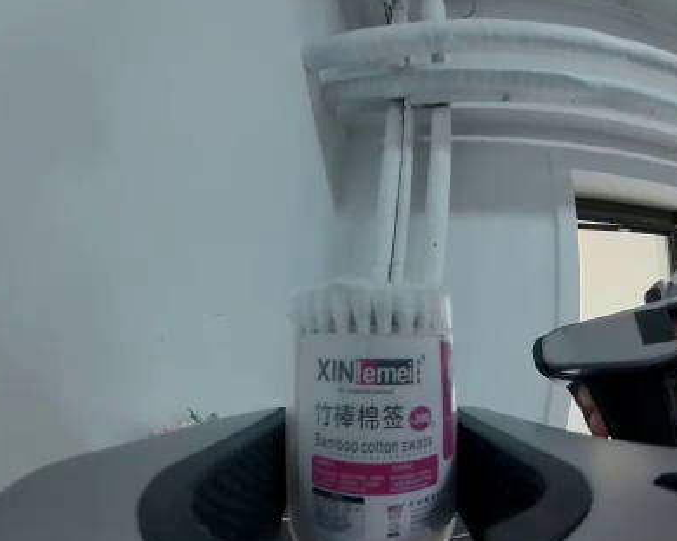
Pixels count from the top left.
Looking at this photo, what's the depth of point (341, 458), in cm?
7 cm.
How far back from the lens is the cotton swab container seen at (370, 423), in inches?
3 in.
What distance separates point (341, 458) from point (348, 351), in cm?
4 cm.
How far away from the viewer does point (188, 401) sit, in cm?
57 cm.
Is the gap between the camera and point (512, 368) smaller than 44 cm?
No.
